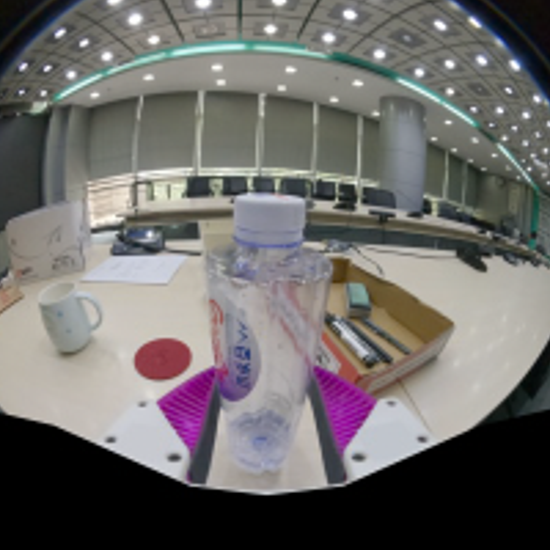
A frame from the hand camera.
Which one's nearer, the surface at <235, 103> or the surface at <460, 215>?
Answer:
surface at <460, 215>
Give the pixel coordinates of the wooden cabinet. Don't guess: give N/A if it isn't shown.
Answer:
N/A
Quick one: depth of the red round coaster, in m? Don't guess: give N/A if it isn't shown.
Answer:
0.31
State how much farther from the camera the surface at <160, 314> is than the white mug located at <70, 317>. [m]
Don't guess: give N/A if it isn't shown.
Answer:
0.16
Compare the depth of the open cardboard box and the surface at <254, 152>. Which is farther? Don't guess: give N/A if it isn't shown.
Answer:
surface at <254, 152>
